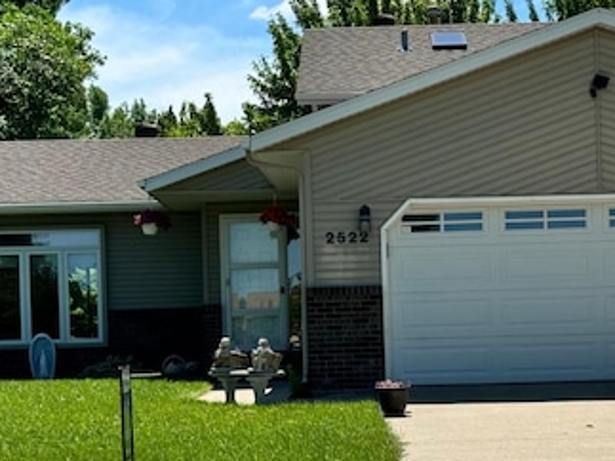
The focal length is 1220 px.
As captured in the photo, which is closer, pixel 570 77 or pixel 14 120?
pixel 570 77

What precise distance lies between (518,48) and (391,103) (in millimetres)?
1646

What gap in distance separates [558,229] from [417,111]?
2238 mm

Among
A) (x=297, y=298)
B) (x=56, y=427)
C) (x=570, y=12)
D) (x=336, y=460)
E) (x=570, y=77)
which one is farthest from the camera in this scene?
(x=570, y=12)

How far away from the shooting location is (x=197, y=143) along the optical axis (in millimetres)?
23536

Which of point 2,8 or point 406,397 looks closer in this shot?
point 406,397

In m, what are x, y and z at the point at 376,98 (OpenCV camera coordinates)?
(0.81, -1.56, 14.27)

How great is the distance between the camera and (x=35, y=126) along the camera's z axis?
32.7 meters

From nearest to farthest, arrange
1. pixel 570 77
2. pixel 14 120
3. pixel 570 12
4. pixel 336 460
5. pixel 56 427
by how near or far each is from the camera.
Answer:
pixel 336 460
pixel 56 427
pixel 570 77
pixel 14 120
pixel 570 12

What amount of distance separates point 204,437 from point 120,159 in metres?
12.2

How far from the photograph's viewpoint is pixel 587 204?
47.8ft

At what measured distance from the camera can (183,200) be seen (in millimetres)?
18461

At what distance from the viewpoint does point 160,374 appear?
63.3 ft

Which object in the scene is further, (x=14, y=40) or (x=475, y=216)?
(x=14, y=40)

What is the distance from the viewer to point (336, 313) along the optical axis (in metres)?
14.6

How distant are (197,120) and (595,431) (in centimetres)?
5003

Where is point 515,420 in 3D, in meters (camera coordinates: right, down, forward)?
(2.06, 1.88, 11.94)

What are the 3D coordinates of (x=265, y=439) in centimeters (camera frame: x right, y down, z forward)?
(-36, 181, 1057)

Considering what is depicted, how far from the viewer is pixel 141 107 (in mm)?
74514

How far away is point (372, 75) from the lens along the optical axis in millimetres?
19784

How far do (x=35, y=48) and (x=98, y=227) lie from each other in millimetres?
14684

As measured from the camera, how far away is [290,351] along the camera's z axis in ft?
59.6

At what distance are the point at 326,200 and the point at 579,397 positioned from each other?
376cm
